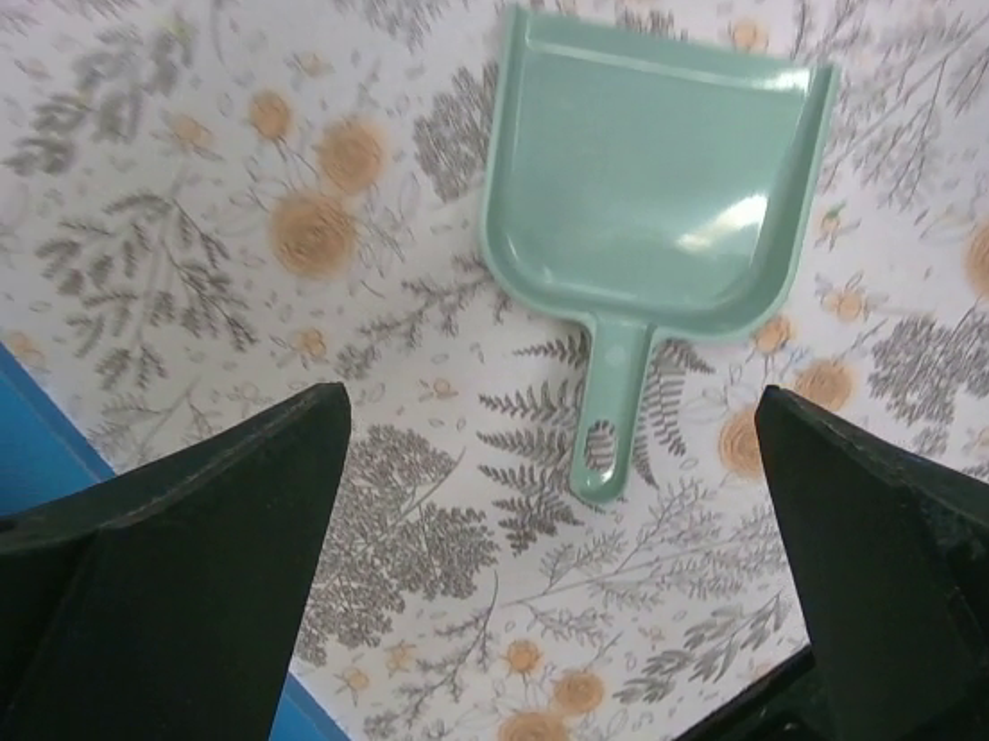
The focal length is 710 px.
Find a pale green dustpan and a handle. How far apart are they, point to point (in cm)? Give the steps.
Pale green dustpan: pixel (651, 169), depth ≈ 31.8 cm
Handle: pixel (622, 342), depth ≈ 32.1 cm
Offset across the image ≈ 8.0 cm
Depth offset = 32.1 − 31.8 = 0.3 cm
Distance = √(offset across the image² + depth offset²) = √(8.0² + 0.3²) = 8.0 cm
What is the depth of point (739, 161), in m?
0.317
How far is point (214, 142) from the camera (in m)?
0.313
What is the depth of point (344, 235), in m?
0.324
